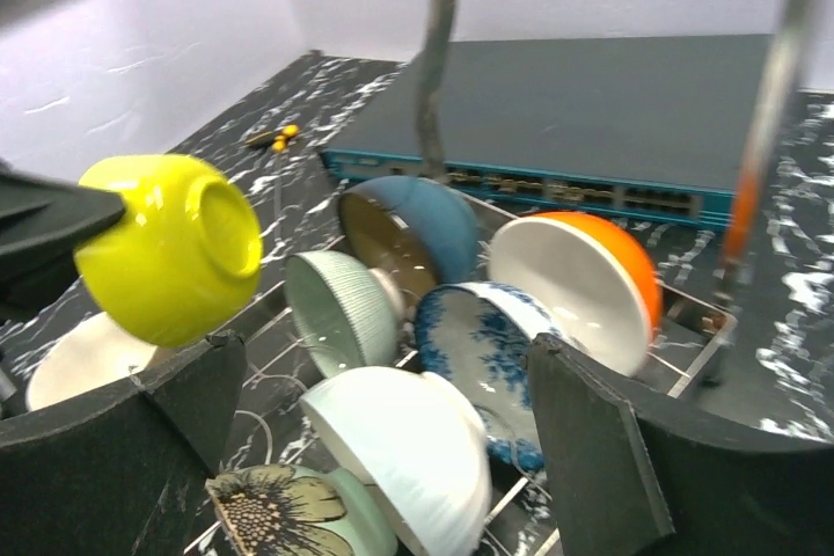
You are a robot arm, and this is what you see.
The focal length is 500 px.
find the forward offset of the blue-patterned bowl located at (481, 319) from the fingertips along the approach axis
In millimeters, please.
99 mm

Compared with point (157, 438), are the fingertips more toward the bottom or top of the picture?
top

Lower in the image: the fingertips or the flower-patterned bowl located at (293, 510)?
the flower-patterned bowl located at (293, 510)

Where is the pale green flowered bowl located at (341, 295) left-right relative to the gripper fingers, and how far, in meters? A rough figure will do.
0.03 m to the left

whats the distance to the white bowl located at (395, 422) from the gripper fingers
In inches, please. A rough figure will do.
4 in

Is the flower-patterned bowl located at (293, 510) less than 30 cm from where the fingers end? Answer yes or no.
yes

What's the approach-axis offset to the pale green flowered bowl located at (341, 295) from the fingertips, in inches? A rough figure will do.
5 in

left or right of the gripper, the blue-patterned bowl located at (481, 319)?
right

